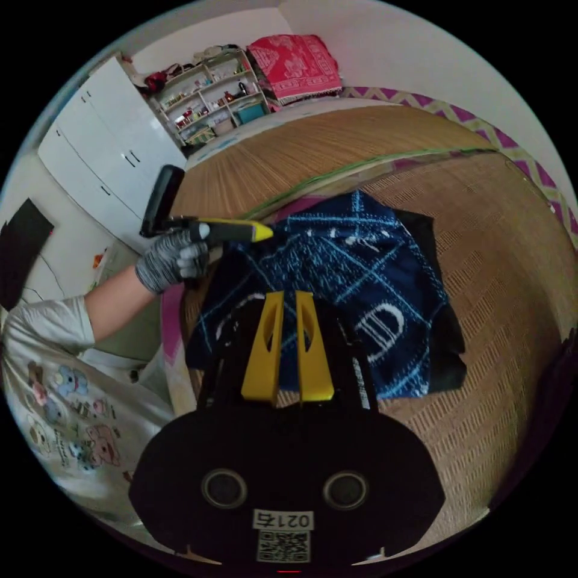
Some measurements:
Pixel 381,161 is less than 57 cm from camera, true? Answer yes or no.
yes
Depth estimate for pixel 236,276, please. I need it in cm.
around 29.8 cm
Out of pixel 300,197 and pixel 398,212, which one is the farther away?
pixel 300,197
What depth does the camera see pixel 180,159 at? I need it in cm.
around 139.4 cm
